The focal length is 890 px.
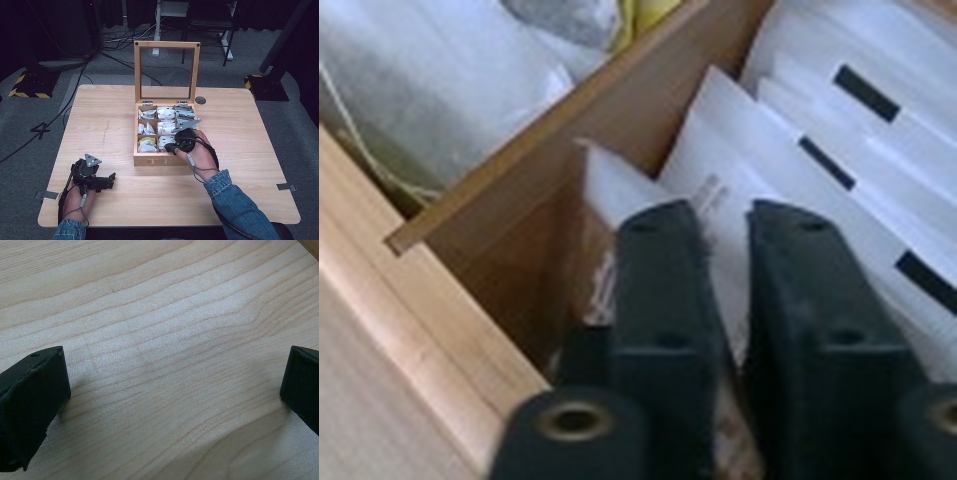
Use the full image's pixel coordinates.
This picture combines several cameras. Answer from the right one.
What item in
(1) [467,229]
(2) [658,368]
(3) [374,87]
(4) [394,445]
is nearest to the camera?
(2) [658,368]

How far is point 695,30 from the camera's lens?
0.385ft

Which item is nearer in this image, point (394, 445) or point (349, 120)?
point (349, 120)

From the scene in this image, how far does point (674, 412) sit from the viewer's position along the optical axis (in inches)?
2.83

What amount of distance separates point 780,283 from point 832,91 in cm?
4.6

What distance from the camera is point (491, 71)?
12.6 cm

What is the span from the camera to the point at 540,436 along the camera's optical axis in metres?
0.065

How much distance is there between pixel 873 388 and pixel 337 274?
65mm

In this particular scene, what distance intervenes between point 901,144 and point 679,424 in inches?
2.33

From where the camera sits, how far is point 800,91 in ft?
0.399

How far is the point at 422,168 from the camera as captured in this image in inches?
5.28

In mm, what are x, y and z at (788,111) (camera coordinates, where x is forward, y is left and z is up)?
(123, -21, 18)

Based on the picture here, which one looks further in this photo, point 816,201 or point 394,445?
point 394,445

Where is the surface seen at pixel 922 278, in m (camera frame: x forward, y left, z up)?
(0.110, -0.036, -0.005)

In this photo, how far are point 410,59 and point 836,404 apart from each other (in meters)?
0.084

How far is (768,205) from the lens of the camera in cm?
10.3

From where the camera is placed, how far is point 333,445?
0.571ft
